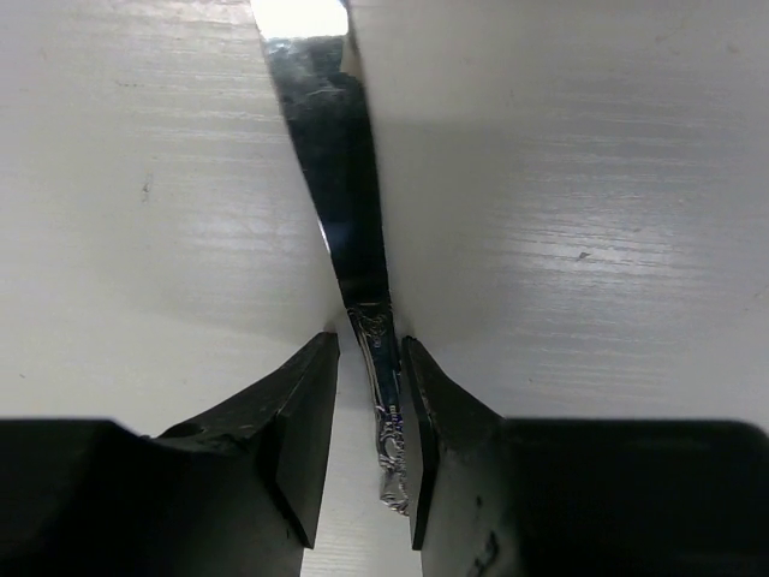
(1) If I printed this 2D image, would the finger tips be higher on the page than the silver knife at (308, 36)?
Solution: No.
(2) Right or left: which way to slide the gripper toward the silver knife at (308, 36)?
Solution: Left.
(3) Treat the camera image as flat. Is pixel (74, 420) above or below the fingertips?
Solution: Below.
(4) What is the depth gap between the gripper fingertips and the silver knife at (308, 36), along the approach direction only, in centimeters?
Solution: 2.8 cm.
